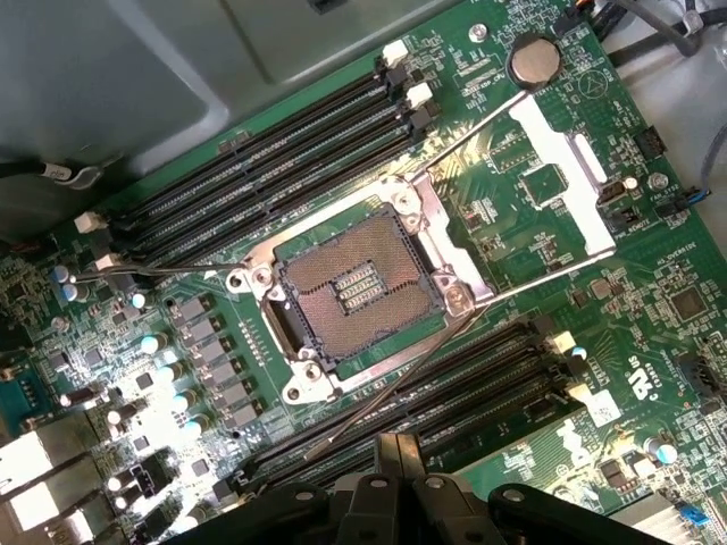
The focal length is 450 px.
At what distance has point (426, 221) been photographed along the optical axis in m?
0.189

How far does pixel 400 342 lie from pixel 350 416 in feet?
0.127

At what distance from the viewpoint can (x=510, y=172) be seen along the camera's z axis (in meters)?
0.195

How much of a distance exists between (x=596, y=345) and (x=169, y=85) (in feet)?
0.659

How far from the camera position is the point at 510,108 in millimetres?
151

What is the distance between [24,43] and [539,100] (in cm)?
18.4

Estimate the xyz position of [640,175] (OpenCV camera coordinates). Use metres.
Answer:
(0.120, -0.044, 0.192)

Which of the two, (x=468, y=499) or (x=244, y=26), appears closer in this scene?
(x=468, y=499)

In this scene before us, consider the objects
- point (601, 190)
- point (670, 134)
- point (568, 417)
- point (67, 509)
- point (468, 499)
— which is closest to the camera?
point (468, 499)

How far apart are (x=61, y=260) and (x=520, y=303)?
0.210m

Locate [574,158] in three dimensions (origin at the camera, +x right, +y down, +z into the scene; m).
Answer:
(0.067, -0.038, 0.142)

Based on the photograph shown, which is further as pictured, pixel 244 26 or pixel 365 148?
pixel 365 148

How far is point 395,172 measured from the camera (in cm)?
19.7

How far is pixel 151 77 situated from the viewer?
0.506 feet

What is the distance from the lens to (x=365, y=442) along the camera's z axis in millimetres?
193

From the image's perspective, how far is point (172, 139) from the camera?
7.74 inches

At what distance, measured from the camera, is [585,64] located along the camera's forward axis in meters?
0.194

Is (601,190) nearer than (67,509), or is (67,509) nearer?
(601,190)

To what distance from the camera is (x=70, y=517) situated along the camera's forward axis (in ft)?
0.613

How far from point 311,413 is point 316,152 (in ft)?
0.380

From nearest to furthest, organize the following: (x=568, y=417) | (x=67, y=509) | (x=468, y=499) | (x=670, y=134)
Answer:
(x=468, y=499), (x=568, y=417), (x=67, y=509), (x=670, y=134)

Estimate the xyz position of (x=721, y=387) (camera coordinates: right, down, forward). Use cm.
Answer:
(14.9, 4.6, 18.4)

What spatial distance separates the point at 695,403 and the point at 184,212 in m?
0.237
